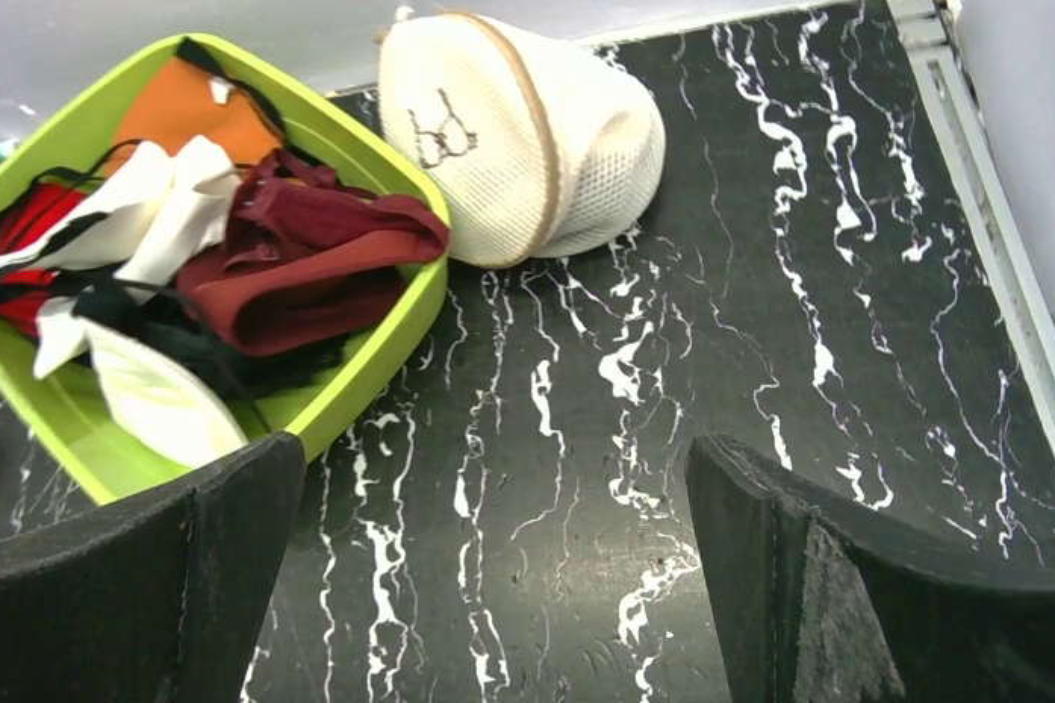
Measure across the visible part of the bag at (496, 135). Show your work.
Physical size ≈ 16.5 cm
Endpoints: (402, 153), (655, 107)
Apparent size = √((655 − 402)² + (153 − 107)²) = 257 px
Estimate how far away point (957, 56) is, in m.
0.490
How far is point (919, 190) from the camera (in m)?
0.440
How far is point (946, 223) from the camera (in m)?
0.428
